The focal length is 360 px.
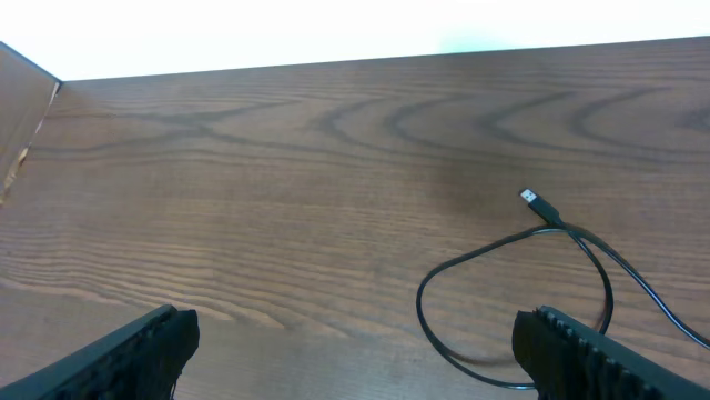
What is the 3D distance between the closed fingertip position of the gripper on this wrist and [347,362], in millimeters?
294

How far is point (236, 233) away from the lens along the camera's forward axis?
0.44m

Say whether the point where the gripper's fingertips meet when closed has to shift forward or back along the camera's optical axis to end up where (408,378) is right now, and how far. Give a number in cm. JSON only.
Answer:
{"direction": "forward", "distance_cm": 24.7}

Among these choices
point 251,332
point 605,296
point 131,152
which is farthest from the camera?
point 131,152

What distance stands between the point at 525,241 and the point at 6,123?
30.40 inches

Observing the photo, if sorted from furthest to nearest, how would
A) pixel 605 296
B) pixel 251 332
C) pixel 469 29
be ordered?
pixel 469 29
pixel 251 332
pixel 605 296

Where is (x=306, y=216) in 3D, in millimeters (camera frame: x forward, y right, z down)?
(426, -60, 19)

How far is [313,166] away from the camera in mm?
448

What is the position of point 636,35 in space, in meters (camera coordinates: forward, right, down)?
(0.397, 0.310, -0.184)

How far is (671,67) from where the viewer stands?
38.3cm

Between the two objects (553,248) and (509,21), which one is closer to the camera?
(553,248)

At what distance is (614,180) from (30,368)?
2.325 ft

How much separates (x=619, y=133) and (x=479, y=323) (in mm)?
246

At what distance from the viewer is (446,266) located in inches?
14.49

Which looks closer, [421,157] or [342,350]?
[342,350]

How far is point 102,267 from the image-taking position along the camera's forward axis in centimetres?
47.3

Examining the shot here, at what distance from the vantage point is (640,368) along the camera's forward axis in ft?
0.21

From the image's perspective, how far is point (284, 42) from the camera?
0.48 meters

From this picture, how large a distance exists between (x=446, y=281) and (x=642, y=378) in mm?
309

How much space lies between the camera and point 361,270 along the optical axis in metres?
0.39

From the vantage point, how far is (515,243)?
1.181 feet

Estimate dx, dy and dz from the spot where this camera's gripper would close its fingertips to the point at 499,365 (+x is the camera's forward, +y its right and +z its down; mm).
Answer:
(232, 131, 117)

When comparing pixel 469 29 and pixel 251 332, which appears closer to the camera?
pixel 251 332

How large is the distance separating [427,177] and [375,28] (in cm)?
19.5

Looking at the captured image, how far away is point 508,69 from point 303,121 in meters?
0.26

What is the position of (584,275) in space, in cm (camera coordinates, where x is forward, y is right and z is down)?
(33.6, 21.3, 7.0)

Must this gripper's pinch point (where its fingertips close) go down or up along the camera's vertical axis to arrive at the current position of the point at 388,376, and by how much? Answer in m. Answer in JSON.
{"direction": "down", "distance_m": 0.136}
